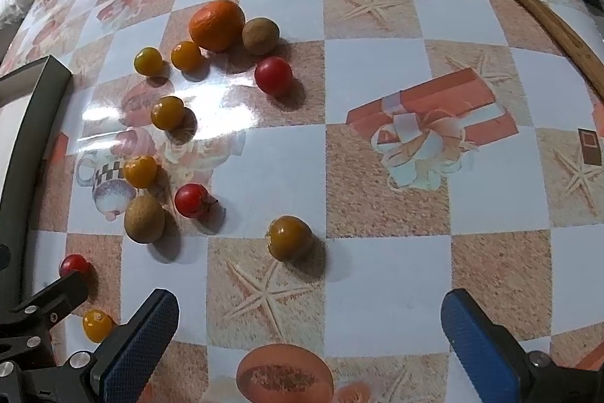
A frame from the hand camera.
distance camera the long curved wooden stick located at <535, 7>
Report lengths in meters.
0.159 meters
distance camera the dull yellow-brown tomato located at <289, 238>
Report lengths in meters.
0.145 meters
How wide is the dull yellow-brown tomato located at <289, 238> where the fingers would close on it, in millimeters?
22 millimeters
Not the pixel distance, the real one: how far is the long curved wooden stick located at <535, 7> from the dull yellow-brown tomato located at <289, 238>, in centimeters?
25.0 centimeters
